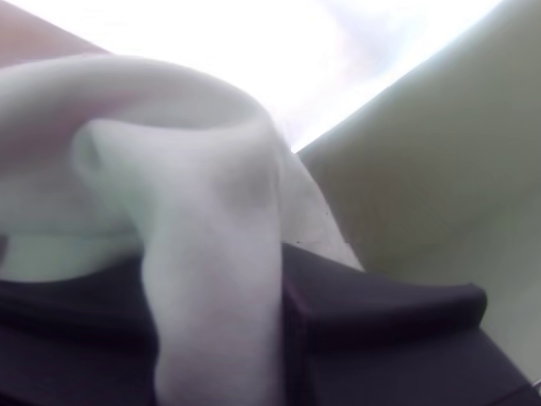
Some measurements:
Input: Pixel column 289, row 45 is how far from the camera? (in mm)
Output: 519 millimetres
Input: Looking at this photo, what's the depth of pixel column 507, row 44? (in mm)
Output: 468 millimetres
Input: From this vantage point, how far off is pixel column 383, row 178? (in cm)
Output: 82.2 centimetres
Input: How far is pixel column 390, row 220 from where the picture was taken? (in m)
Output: 0.994 metres
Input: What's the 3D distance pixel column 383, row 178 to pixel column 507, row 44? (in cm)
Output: 46.1 centimetres
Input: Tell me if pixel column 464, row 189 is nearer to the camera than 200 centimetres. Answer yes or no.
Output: yes
